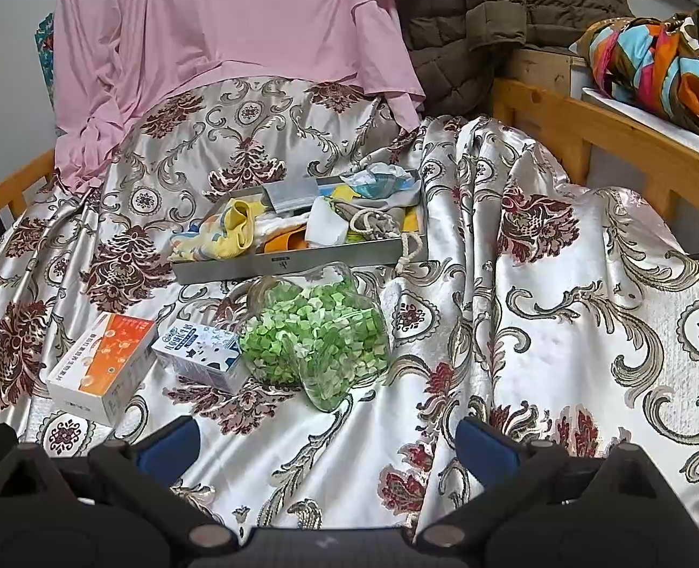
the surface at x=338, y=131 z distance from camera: 74 centimeters
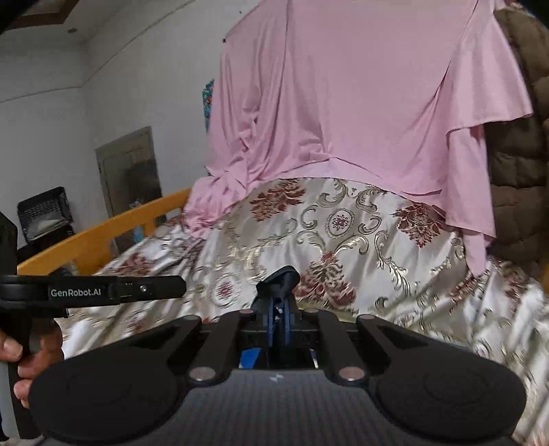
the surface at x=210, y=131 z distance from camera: 105 centimeters
